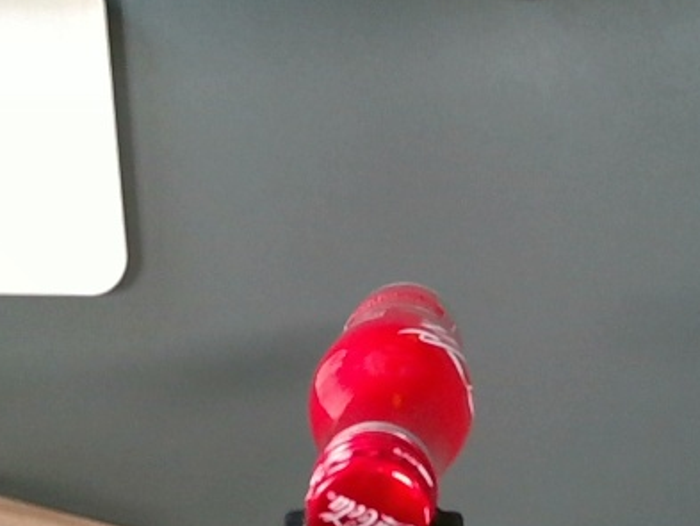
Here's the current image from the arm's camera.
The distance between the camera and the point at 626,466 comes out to 59 centimeters.
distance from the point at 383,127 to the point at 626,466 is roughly 36 centimeters
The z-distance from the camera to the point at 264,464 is 61 centimeters.
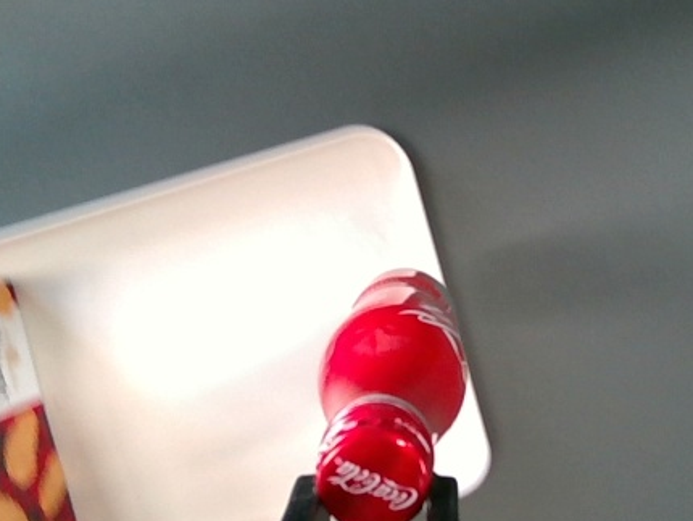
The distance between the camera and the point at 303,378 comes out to 44 centimeters.
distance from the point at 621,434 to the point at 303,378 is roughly 23 centimeters
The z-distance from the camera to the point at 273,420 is 44 centimeters.
